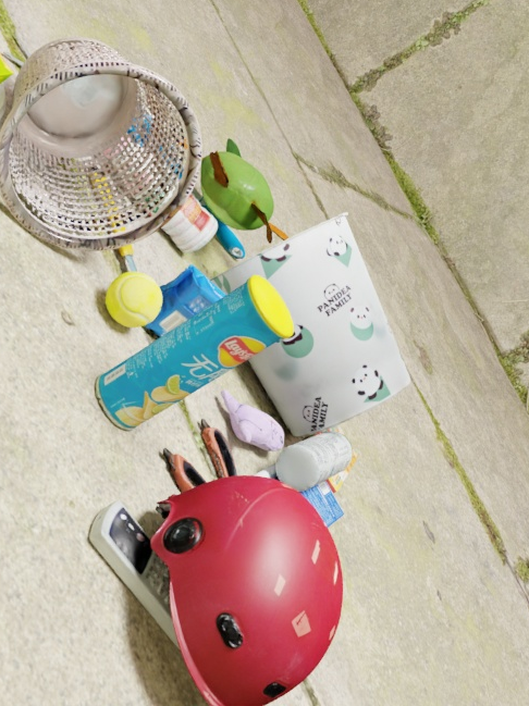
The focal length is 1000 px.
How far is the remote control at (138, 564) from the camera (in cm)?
94.1
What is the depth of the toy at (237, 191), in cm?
145.2
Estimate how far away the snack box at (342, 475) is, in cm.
144.3
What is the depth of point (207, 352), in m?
0.99
